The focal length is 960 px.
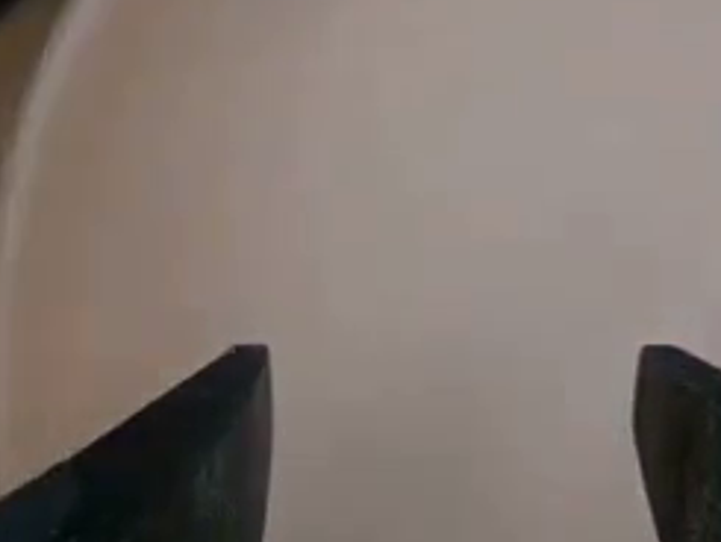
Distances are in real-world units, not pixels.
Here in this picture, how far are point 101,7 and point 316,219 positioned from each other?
0.130ft

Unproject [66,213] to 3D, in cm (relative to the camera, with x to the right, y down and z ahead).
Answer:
(-3.5, -0.7, 11.3)

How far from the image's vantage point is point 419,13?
134 millimetres

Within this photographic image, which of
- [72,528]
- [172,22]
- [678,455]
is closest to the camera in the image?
[72,528]

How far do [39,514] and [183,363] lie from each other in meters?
0.053

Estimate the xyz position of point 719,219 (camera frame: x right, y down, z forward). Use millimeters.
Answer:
(54, -8, 143)

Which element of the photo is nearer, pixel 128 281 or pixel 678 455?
pixel 678 455

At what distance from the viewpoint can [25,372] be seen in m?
0.111

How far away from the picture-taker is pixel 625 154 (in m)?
0.140

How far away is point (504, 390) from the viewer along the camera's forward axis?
131mm

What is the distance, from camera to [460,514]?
0.418 feet

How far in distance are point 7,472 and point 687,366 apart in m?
0.076

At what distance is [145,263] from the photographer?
0.120 meters

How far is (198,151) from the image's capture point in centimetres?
12.3

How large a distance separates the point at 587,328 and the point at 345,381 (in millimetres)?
36

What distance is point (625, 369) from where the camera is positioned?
0.136 meters

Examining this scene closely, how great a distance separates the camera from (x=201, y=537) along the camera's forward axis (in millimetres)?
78

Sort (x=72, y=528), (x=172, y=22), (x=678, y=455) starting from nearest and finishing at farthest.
(x=72, y=528) < (x=678, y=455) < (x=172, y=22)

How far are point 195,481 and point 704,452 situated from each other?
0.151 ft

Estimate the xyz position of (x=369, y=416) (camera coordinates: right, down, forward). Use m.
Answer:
(0.001, 0.019, 0.126)

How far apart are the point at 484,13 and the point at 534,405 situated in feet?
0.184

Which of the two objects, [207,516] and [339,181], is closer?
[207,516]
